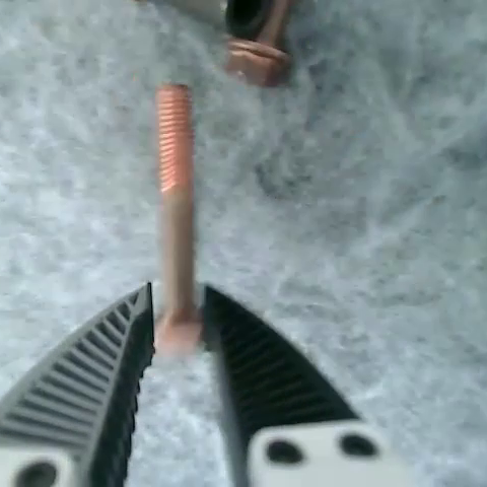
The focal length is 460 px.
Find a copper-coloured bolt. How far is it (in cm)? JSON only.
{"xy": [259, 61], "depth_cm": 15.2}
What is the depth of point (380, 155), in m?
0.160
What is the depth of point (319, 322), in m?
0.182
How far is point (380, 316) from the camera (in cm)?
17.6
